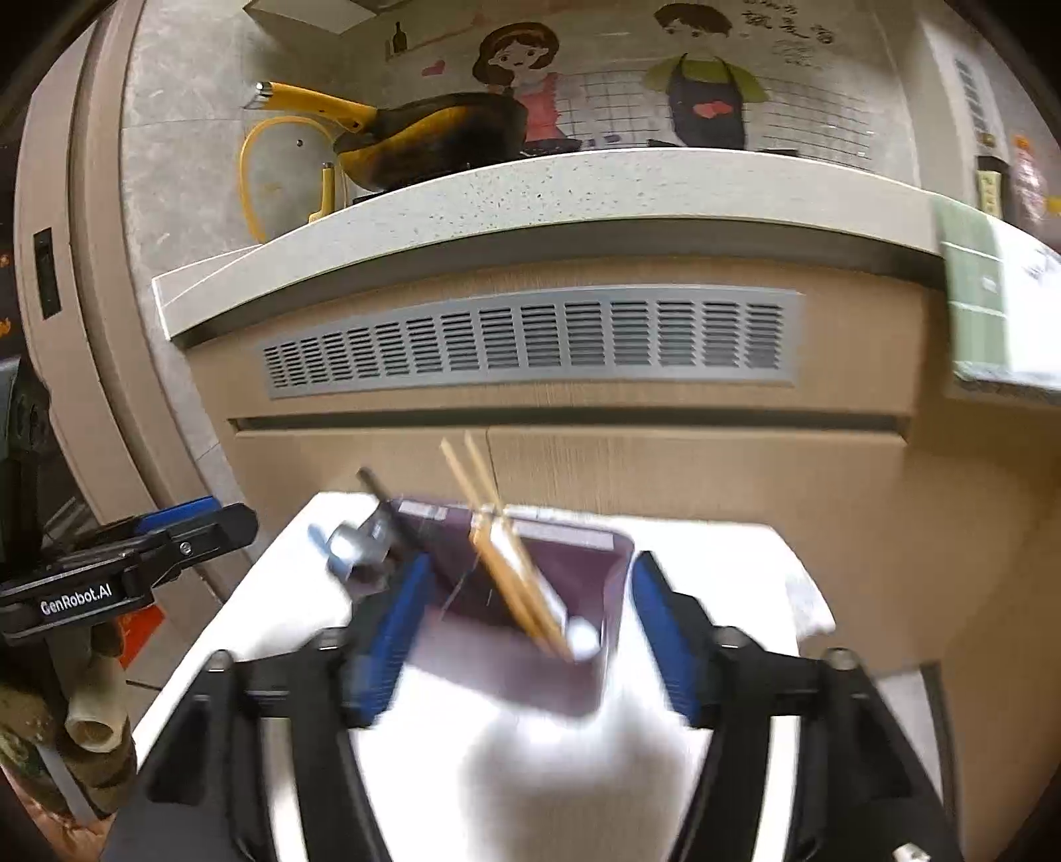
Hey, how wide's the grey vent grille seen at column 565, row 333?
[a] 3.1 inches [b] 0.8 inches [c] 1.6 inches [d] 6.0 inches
[a]
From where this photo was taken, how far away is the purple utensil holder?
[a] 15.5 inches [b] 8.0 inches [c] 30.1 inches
[b]
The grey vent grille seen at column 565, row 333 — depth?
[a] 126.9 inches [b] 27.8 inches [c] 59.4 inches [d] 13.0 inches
[d]
